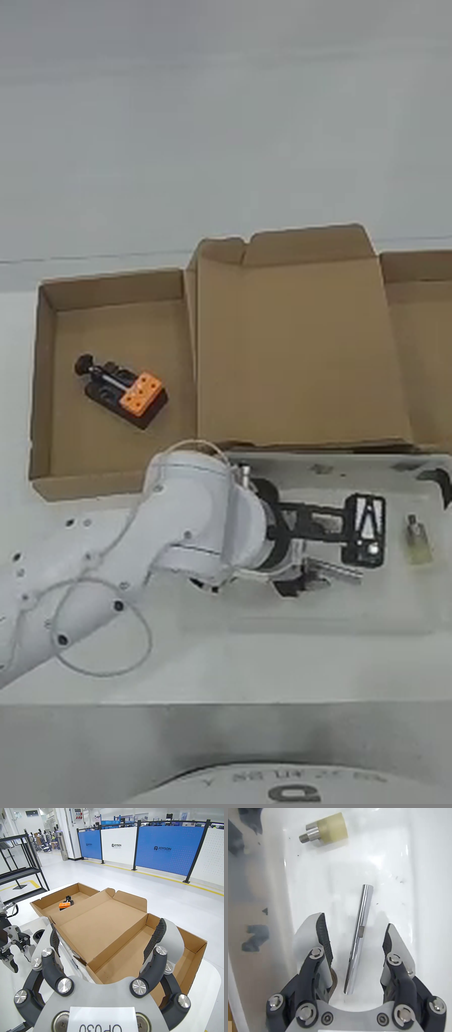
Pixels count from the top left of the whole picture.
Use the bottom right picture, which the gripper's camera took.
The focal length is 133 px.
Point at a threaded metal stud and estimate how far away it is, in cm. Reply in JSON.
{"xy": [326, 831], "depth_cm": 15.4}
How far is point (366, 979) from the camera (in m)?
0.19
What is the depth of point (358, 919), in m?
0.18
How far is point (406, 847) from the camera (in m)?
0.16
